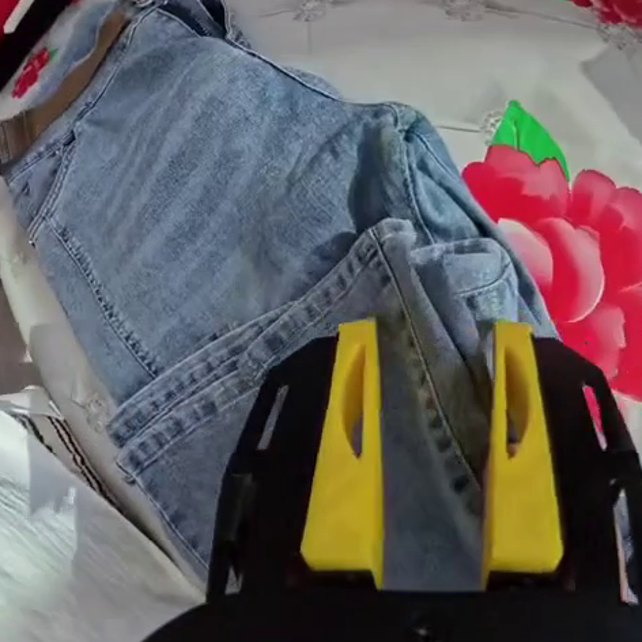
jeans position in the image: (208, 185)
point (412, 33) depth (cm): 20.5
